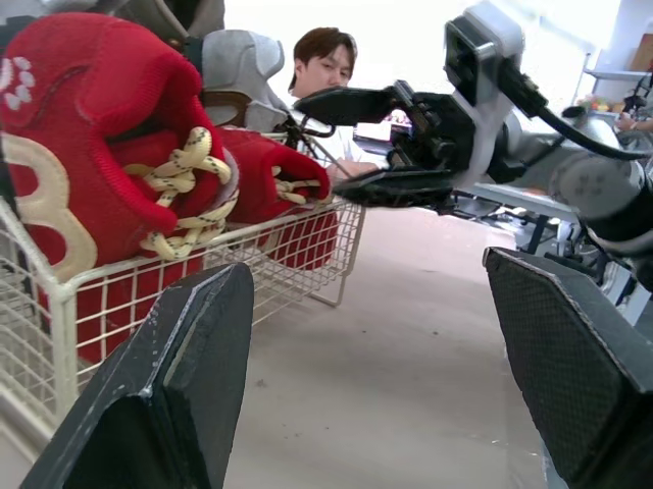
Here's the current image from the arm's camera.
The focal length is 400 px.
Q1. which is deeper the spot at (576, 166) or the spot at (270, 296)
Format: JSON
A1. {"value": "spot at (270, 296)"}

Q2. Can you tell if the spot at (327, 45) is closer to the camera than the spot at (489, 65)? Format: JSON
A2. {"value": false}

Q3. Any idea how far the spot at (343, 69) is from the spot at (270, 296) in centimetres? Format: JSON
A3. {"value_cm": 96.1}

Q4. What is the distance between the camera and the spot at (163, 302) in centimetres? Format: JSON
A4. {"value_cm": 7.1}

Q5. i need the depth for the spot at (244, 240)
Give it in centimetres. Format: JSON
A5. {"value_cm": 24.3}

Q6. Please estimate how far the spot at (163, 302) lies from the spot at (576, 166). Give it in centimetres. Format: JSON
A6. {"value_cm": 30.8}

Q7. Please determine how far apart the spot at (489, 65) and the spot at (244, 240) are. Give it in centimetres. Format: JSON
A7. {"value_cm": 17.2}

